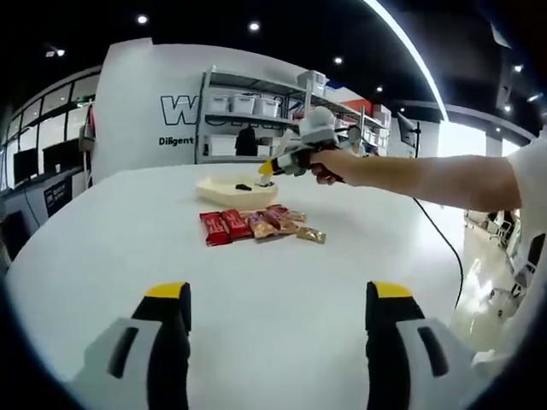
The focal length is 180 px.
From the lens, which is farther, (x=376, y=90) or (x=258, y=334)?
(x=376, y=90)

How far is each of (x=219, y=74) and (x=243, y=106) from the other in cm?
63.2

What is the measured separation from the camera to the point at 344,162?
0.973 feet

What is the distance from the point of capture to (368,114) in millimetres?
4223

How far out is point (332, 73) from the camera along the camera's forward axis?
3261 millimetres

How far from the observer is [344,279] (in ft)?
0.626

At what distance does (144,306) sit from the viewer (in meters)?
0.064

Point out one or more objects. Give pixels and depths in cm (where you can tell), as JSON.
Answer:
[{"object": "round white table", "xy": [128, 256], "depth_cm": 17.4}, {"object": "container", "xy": [224, 190]}, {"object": "cable", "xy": [451, 247]}]

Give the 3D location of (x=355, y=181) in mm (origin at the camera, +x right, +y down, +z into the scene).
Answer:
(139, -43, 297)

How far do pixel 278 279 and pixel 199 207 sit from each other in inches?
10.43

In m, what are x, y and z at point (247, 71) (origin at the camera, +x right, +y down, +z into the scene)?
(-0.562, -2.555, 2.693)

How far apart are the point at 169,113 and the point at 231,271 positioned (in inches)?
129.31

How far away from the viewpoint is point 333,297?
6.43 inches

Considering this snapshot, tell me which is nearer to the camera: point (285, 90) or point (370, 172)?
point (370, 172)

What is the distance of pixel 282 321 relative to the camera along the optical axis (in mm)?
134

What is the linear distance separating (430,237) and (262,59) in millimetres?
3863

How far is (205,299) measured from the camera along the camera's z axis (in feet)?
0.480

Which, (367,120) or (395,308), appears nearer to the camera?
(395,308)
